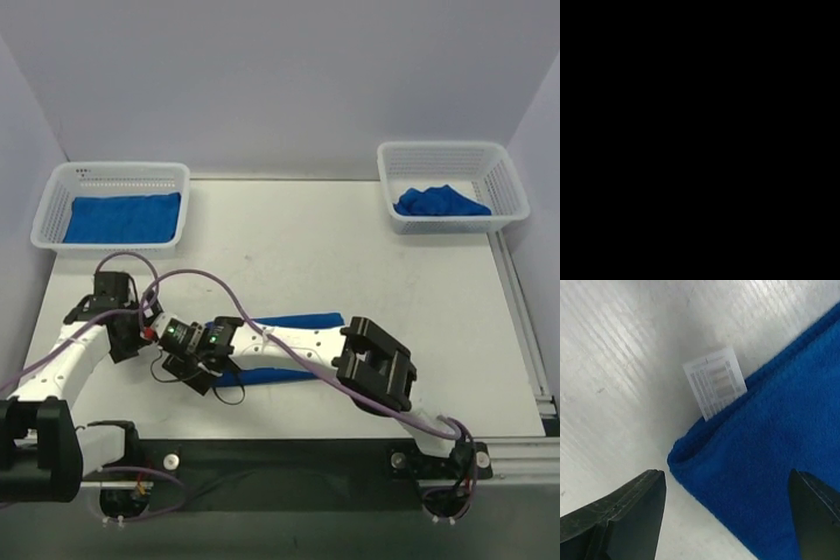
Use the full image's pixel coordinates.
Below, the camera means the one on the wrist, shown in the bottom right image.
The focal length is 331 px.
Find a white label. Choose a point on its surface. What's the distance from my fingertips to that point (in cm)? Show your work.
Where the fingertips would meet: at (720, 471), depth ≈ 14.9 cm
White label: at (714, 380), depth ≈ 16.6 cm
Ahead = object depth - fingertip depth = 16.6 - 14.9 = 1.7 cm
Right of the fingertips ≈ -0.4 cm
Down from the fingertips ≈ -4.3 cm
Distance = √(ahead² + right² + down²) = √(1.7² + (-0.4)² + (-4.3)²) = 4.6 cm
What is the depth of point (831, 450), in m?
0.178
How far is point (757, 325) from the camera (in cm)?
16.0
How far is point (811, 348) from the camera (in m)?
0.158
